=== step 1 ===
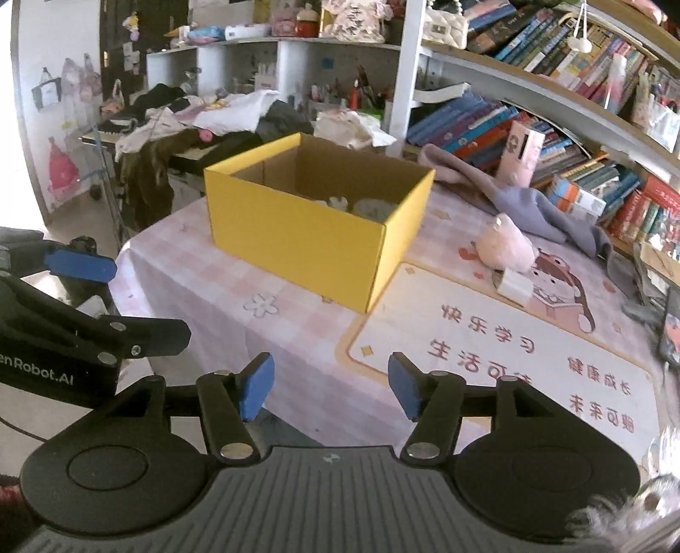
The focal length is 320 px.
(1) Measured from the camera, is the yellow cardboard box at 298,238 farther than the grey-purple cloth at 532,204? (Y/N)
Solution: N
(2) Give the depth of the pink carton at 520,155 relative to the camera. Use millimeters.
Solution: 566
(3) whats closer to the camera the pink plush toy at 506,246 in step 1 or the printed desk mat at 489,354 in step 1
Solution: printed desk mat
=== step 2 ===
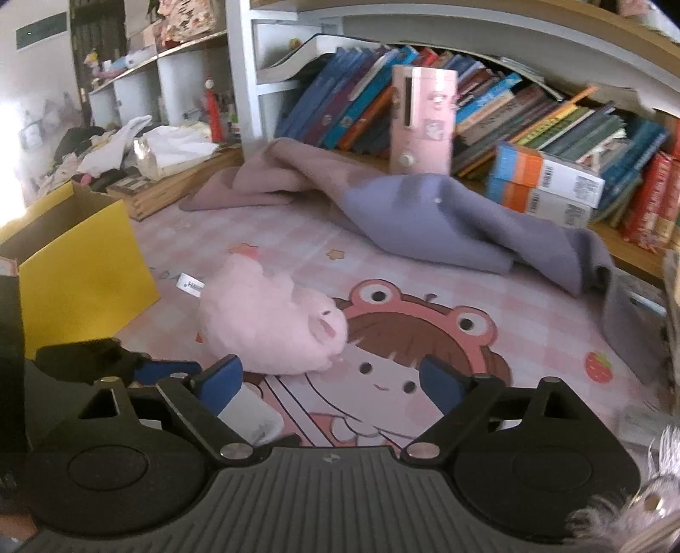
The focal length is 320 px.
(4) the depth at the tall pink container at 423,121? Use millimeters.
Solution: 336
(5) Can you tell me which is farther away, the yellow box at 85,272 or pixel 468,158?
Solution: pixel 468,158
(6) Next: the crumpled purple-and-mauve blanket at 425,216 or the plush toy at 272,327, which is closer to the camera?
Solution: plush toy
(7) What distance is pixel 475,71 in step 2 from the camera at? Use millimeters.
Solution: 322
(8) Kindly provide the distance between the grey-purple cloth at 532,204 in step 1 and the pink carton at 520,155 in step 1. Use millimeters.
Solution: 119
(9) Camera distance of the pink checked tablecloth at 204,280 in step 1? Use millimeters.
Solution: 379
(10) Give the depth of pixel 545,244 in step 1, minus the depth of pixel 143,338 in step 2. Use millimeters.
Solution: 283
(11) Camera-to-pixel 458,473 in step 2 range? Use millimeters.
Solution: 46
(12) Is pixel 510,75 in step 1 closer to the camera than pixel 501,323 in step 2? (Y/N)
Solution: N
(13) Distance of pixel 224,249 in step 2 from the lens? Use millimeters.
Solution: 373
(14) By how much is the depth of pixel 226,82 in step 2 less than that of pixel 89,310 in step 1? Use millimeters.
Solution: 210
